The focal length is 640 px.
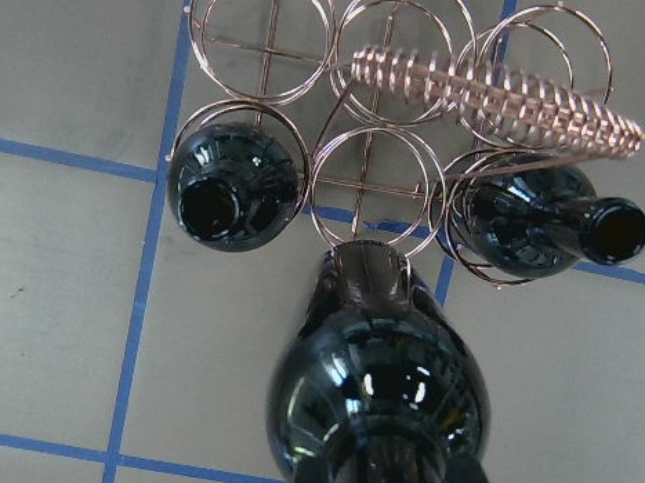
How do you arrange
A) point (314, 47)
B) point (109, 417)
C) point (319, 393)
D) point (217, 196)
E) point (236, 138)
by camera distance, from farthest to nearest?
point (109, 417), point (314, 47), point (236, 138), point (217, 196), point (319, 393)

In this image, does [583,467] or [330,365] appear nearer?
[330,365]

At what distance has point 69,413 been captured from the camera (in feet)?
1.739

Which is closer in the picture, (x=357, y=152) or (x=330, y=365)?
(x=330, y=365)

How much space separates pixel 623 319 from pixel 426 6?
1.005 ft

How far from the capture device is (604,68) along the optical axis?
1.645ft

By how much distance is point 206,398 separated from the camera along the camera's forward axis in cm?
53.2

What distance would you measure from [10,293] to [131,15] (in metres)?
0.236

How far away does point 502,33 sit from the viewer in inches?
19.39

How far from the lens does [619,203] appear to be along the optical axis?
258 millimetres

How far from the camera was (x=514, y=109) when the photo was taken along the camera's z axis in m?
0.182

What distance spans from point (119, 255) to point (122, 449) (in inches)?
6.48

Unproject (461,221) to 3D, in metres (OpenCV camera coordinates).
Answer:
(0.085, -0.012, 0.389)

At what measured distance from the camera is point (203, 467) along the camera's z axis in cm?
54.1

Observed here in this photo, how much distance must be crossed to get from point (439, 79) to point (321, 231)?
0.319 meters

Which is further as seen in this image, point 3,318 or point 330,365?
point 3,318

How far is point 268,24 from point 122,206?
0.180m

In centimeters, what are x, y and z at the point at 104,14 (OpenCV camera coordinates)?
(-16.2, -16.9, 48.4)

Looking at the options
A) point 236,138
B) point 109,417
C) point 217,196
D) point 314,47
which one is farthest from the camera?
point 109,417

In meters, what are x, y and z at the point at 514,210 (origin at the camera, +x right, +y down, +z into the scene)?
(0.101, -0.016, 0.335)

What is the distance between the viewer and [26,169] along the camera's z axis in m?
0.499

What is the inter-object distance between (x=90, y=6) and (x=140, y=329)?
9.84 inches

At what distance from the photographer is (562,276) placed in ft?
1.726
